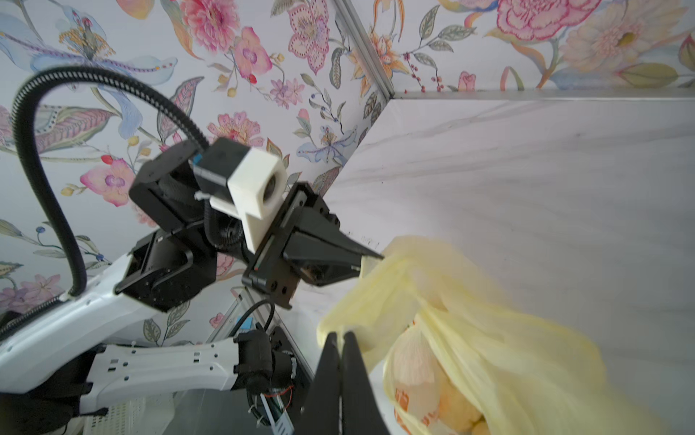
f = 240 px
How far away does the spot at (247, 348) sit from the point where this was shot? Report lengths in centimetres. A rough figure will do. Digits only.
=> 45
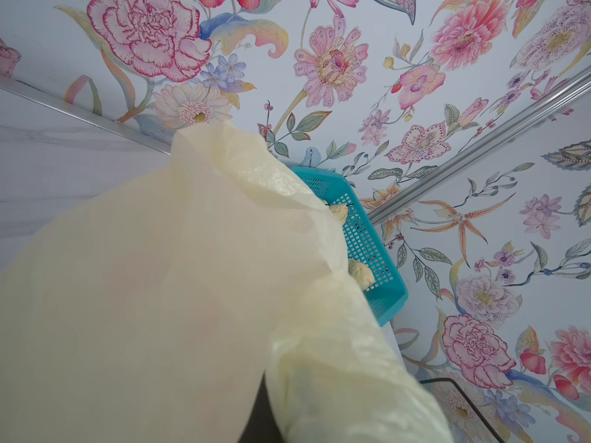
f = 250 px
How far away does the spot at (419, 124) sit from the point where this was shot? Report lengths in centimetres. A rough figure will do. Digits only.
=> 62
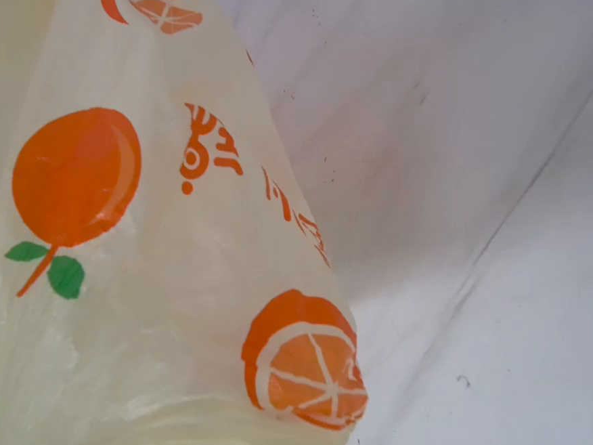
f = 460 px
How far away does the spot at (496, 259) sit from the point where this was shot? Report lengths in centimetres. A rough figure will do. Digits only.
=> 21
